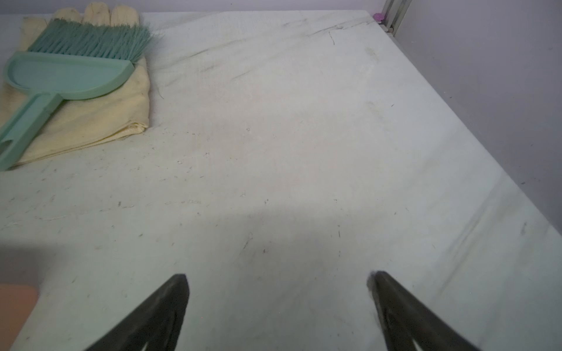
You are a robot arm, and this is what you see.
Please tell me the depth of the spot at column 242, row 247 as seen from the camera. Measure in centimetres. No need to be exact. 15 centimetres.
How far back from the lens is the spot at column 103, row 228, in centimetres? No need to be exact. 15 centimetres.
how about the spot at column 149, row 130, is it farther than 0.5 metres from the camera No.
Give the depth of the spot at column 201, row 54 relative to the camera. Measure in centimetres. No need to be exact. 27 centimetres.
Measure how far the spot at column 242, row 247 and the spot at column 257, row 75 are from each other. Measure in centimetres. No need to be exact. 20 centimetres.
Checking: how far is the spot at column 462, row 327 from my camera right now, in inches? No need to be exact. 5 inches.
